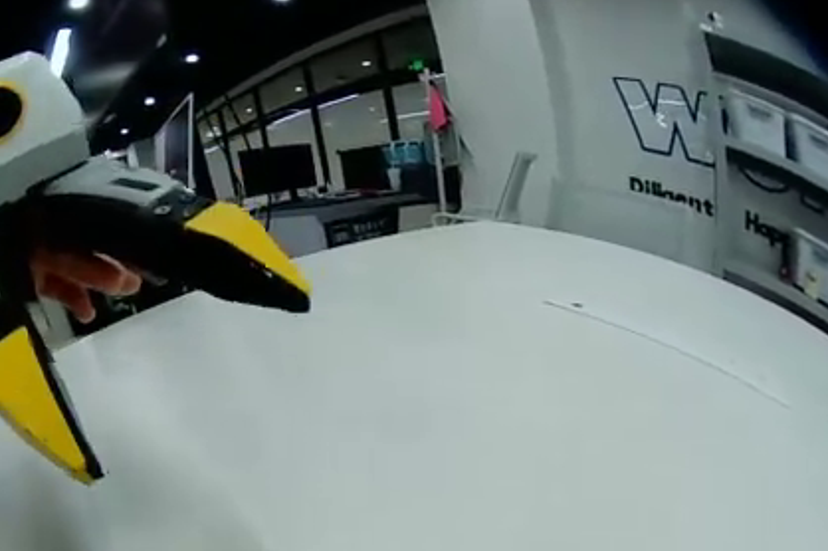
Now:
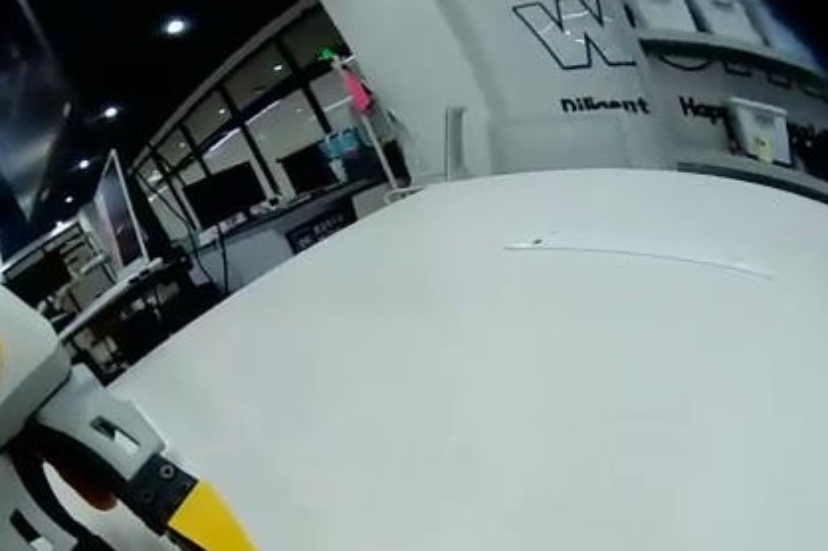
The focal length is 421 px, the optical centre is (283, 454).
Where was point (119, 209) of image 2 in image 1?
[178, 152]
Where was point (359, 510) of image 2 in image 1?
[362, 509]
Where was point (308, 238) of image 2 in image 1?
[345, 234]
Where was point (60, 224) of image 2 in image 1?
[107, 153]
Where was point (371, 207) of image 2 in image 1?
[417, 222]
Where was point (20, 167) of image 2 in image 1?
[92, 85]
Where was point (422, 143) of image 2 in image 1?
[484, 177]
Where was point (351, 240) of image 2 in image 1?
[399, 247]
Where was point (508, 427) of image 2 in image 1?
[519, 469]
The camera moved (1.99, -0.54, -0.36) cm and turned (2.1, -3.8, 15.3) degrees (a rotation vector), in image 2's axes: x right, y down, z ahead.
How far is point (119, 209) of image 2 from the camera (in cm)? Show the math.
In image 1: (178, 152)
Lens distortion: too large to triangulate
Estimated depth: about 67.8 cm
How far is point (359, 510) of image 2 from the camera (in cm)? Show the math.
In image 1: (362, 509)
Lens distortion: small
With the camera's turn undone = (362, 509) rotated by (-2.1, 3.8, -15.3) degrees = (406, 499)
Disparity in x = 406 - 359 = 47 px
Pixels from centre = 406 - 283 = 123 px
Depth = (focal length * move right - pixels from centre * move ahead) / disparity = (421 * 1.99 - 123 * (-0.36)) / 47 = (837.79 - (-44.28)) / 47 = 882.07 / 47 = 18.8 cm
